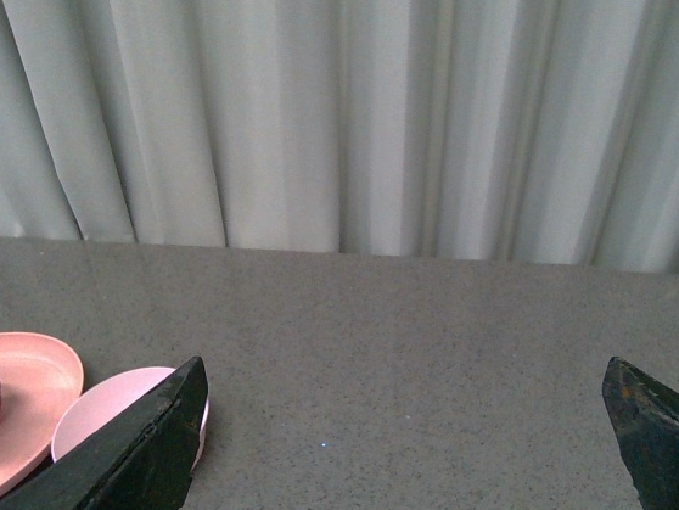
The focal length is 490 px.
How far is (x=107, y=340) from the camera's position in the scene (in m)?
0.570

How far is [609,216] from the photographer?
2.326 ft

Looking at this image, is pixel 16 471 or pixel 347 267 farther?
pixel 347 267

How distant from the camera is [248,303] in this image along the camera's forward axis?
0.627 meters

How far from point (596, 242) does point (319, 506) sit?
582 millimetres

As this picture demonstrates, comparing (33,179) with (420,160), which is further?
(33,179)

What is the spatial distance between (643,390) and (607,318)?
577mm

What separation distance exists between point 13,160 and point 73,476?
2.591 feet

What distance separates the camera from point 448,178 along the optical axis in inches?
27.58

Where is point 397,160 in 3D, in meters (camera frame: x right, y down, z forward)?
(0.079, -0.130, 0.663)

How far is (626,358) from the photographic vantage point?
1.718 feet

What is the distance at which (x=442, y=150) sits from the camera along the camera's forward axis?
2.245 ft

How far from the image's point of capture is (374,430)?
44.5cm

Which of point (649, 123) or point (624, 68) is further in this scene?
point (649, 123)

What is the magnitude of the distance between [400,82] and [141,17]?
32.0 cm

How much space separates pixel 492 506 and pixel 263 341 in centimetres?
29.6

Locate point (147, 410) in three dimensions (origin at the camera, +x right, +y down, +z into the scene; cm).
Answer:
(-3.2, 2.6, 8.1)

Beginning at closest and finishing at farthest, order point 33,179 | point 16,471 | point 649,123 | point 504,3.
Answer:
point 16,471 < point 504,3 < point 649,123 < point 33,179

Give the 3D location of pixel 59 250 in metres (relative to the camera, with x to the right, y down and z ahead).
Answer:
(-0.432, -0.007, 0.756)

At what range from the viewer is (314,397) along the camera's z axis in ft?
1.586

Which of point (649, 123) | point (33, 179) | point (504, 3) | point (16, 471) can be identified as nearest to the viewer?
point (16, 471)

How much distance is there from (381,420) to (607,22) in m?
0.526

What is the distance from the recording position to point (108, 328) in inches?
23.24
